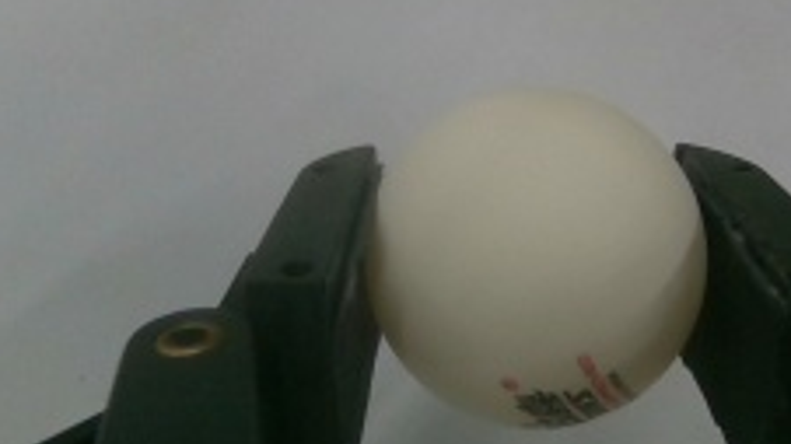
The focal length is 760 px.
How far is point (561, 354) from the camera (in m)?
0.07
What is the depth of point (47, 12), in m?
0.18
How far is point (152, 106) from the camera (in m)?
0.17
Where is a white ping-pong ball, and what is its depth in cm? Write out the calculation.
Location: (537, 246)
Edges: (537, 92), (537, 424)
Apparent size = 424 - 92 = 332 px
Real size ≈ 3.3 cm
Depth = focal length · real size / apparent size = 760 · 3.3 / 332 = 7.6 cm
